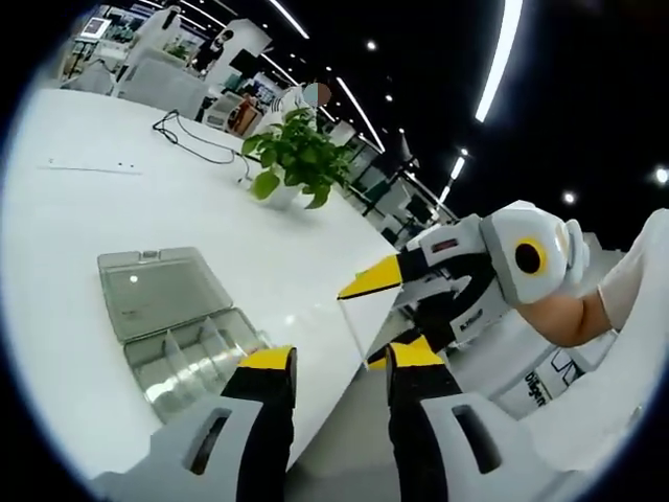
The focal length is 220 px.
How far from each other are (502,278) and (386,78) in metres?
4.518

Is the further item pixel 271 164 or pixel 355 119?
pixel 355 119

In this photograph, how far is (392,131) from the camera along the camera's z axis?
4.735m

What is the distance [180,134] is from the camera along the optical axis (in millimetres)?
563

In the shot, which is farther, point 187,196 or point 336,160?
point 336,160

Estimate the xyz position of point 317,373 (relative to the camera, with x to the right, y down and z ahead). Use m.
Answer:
(-0.035, 0.196, 0.309)

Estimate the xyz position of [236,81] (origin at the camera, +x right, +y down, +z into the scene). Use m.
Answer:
(-1.682, -2.769, 2.522)

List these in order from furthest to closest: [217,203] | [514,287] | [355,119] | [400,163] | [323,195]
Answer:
[355,119] > [400,163] > [323,195] > [217,203] > [514,287]

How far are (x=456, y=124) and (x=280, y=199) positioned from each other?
388.6 cm

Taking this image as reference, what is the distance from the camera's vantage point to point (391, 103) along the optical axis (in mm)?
3837

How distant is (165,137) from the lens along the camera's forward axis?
47.4 cm

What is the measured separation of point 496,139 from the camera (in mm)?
2526

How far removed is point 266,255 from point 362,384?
32.4cm

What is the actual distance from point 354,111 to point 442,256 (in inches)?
228.82

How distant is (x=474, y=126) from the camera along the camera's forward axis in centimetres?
270.5

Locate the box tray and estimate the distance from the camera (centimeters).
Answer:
(193, 356), 19.3 centimeters

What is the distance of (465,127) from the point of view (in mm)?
2900

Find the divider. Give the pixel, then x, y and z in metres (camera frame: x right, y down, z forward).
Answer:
(354,334), at (0.035, 0.188, 0.468)

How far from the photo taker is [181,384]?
0.154 meters
